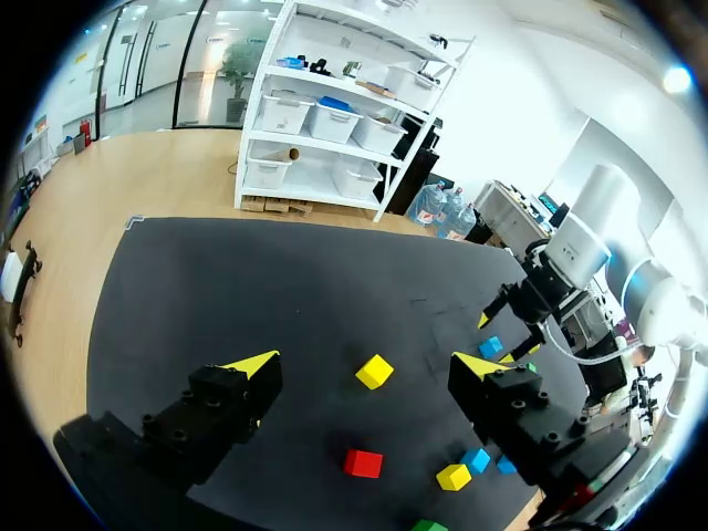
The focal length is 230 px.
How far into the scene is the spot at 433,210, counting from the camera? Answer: 205 cm
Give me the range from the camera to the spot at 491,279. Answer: 60 cm
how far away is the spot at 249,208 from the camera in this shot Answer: 141 cm
